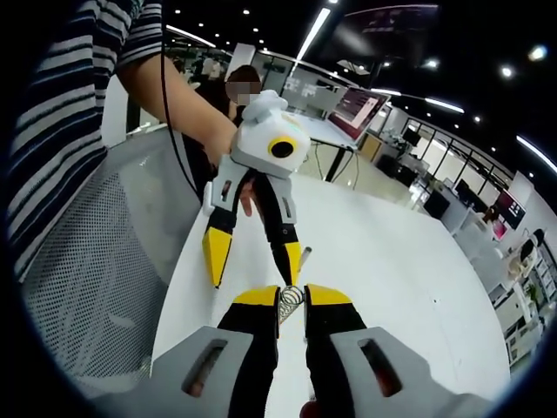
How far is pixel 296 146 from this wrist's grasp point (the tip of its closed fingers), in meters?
0.130

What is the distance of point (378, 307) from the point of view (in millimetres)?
285

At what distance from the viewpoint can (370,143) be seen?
4719mm

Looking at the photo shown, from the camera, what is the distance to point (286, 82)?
15.456 ft

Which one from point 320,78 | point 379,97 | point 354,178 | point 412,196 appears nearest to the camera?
point 379,97

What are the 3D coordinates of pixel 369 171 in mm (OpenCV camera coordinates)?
(2021, -848, 4085)

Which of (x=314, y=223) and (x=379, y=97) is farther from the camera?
(x=379, y=97)

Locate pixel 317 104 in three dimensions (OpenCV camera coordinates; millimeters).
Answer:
(952, -3121, 4919)

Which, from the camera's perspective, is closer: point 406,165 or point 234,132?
point 234,132

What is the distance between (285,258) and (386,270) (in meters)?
0.334

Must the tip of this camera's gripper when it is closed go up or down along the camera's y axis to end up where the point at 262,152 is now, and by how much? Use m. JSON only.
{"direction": "up", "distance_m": 0.115}

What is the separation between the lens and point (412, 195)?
13.355ft

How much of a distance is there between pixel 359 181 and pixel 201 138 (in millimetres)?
3365

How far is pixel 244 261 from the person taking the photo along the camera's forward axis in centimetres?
29.3

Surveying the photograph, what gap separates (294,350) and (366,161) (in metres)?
5.363

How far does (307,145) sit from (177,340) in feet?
0.904

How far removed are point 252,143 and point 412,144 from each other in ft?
17.237

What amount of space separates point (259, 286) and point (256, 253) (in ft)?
0.218

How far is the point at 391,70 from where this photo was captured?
3431mm

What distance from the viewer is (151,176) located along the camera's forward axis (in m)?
0.233

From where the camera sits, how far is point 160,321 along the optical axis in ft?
0.528

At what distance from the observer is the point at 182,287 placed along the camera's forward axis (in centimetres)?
21.4

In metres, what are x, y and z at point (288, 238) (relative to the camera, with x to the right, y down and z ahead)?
(0.003, 0.032, 0.190)

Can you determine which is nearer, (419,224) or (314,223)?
(314,223)

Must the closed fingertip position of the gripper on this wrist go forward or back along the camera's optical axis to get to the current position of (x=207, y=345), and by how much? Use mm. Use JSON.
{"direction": "back", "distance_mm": 79}

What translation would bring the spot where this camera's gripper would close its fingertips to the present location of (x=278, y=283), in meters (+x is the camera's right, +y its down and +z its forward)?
(-0.015, 0.061, 0.154)

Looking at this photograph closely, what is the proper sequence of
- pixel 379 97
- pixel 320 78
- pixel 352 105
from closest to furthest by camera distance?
1. pixel 379 97
2. pixel 352 105
3. pixel 320 78
